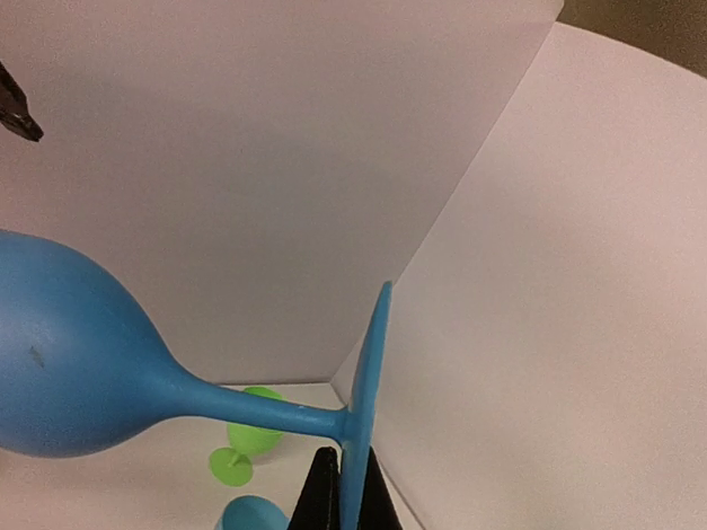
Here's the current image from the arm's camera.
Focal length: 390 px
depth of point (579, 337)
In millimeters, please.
510mm
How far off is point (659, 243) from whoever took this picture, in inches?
17.1in
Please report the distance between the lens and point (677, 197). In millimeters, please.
416mm
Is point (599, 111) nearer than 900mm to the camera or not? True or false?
True
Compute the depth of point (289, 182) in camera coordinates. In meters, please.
0.531m
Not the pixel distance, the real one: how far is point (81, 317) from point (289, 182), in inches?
18.2in
